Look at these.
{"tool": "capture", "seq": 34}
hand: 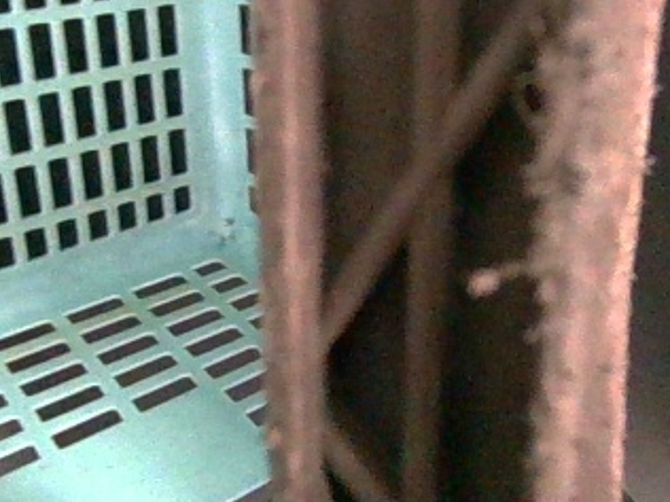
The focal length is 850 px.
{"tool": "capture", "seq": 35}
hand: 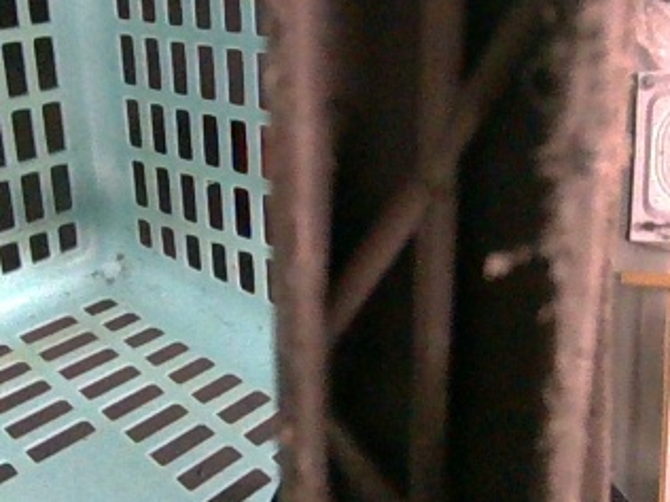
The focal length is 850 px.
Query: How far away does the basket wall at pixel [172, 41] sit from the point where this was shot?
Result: Approximately 0.321 m
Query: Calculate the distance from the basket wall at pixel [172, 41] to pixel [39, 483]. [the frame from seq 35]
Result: Approximately 0.165 m
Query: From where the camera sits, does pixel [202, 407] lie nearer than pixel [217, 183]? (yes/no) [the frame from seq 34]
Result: Yes
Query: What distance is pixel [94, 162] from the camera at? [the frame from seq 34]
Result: Approximately 0.345 m
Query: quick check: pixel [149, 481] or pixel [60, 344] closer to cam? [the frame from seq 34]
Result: Pixel [149, 481]
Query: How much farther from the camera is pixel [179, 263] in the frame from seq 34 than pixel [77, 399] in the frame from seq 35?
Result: 0.059 m
